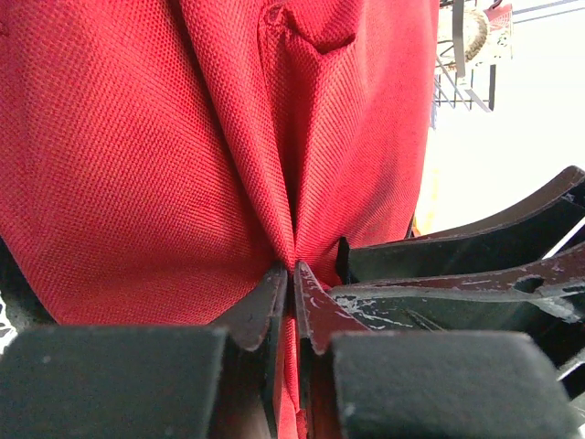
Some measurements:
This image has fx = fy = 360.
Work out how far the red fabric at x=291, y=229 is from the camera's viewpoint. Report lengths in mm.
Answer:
About 128 millimetres.
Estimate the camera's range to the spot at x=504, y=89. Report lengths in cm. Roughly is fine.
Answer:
Somewhere near 76 centimetres.
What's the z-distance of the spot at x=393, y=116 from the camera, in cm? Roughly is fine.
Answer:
17 centimetres or so.
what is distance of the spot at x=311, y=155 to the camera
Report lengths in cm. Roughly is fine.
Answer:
12 centimetres from the camera.
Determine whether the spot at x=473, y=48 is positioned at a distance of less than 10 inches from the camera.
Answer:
No
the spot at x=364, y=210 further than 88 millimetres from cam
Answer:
Yes
